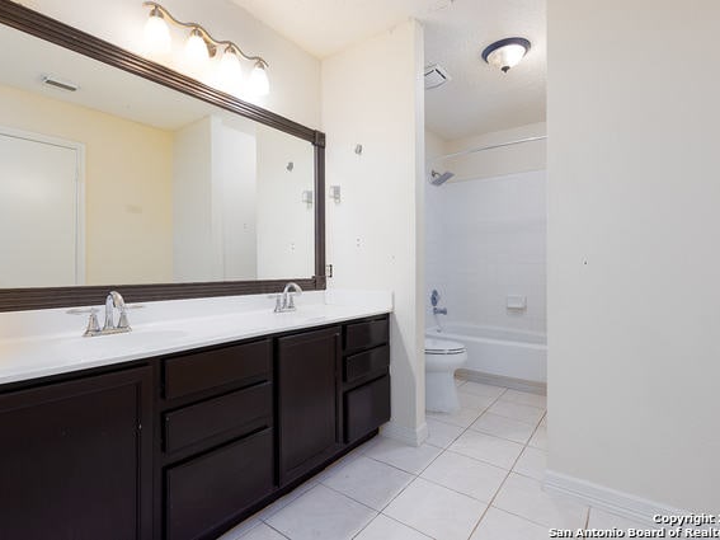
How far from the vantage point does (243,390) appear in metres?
1.32

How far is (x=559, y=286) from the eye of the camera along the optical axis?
167 centimetres

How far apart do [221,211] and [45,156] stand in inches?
29.3

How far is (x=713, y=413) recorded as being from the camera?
1378mm

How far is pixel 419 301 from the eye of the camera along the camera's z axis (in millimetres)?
2109

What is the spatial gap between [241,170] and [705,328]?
2230 millimetres

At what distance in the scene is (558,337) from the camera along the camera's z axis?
1.66 metres

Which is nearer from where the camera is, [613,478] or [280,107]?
[613,478]

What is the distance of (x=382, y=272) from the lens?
2.17 m

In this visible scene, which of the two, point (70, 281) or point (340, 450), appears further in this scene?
point (340, 450)

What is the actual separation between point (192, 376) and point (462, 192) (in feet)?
11.1

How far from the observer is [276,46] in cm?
210

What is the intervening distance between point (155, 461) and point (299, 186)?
5.64 ft

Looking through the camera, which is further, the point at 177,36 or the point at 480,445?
the point at 480,445

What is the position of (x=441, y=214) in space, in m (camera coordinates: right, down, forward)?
(0.88, -0.61, 3.85)

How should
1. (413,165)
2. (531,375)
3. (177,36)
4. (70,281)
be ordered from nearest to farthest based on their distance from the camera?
(70,281) < (177,36) < (413,165) < (531,375)

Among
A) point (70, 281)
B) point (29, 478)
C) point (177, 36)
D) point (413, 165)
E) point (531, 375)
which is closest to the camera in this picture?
point (29, 478)

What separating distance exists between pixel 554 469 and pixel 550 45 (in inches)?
77.8

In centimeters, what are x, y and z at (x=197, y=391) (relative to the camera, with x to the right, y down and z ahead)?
(-56, 42, 117)

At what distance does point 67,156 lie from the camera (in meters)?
1.32

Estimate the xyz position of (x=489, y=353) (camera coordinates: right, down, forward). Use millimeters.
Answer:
(1141, 743, 3143)

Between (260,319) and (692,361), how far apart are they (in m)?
1.82

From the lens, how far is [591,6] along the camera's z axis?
158cm
